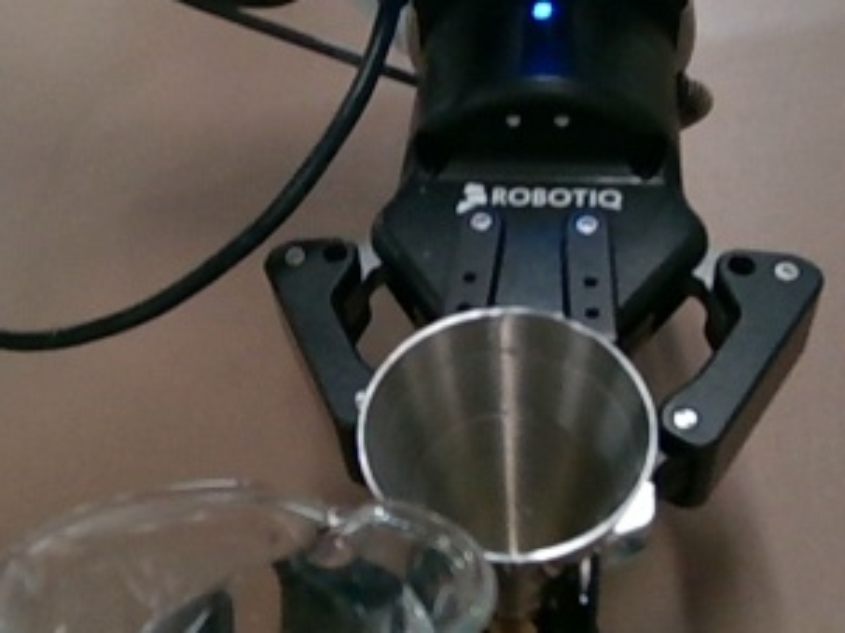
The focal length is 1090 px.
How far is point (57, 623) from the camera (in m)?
0.13
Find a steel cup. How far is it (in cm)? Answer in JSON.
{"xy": [516, 435], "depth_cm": 18.8}
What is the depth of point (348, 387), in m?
0.20
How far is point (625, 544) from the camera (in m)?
0.17
